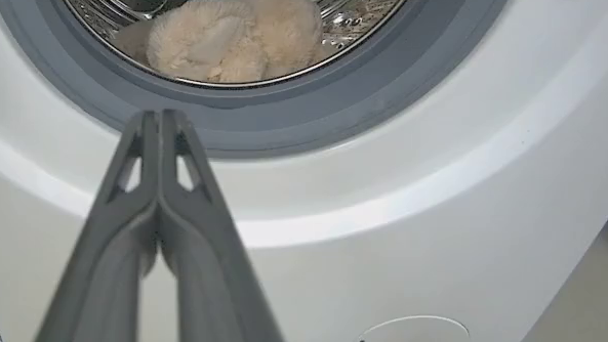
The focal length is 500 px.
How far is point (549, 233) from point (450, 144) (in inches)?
4.79

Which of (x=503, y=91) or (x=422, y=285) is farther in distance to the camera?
(x=422, y=285)

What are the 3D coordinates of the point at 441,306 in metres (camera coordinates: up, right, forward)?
(-0.123, 0.120, 0.531)

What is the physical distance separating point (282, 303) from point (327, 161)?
160 millimetres

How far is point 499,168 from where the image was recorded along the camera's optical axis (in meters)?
0.418

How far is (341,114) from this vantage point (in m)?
0.386

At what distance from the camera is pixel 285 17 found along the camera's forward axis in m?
0.503

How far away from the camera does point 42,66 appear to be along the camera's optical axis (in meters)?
0.315

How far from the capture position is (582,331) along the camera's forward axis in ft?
2.448

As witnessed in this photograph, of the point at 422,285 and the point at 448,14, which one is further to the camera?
the point at 422,285

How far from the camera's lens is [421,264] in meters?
0.483

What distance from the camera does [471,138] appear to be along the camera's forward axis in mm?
423

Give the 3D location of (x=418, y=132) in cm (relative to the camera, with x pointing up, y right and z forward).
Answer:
(3.0, 8.3, 41.2)

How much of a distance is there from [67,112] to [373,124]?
0.755 feet

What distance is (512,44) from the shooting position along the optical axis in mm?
372

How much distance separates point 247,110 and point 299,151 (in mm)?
56

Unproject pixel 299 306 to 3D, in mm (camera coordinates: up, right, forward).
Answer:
(-126, -8, 505)

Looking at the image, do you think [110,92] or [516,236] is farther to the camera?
[516,236]

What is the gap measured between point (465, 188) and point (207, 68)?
0.232 meters

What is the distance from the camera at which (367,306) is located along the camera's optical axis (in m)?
0.518

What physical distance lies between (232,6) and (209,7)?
0.024 metres
